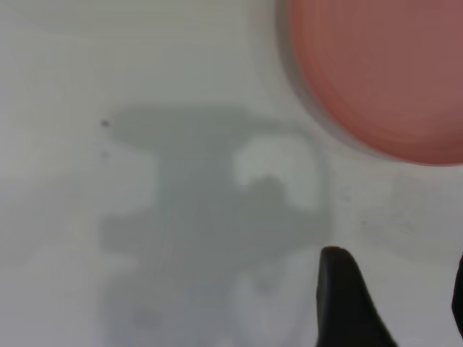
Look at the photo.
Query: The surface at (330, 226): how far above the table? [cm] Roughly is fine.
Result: 0 centimeters
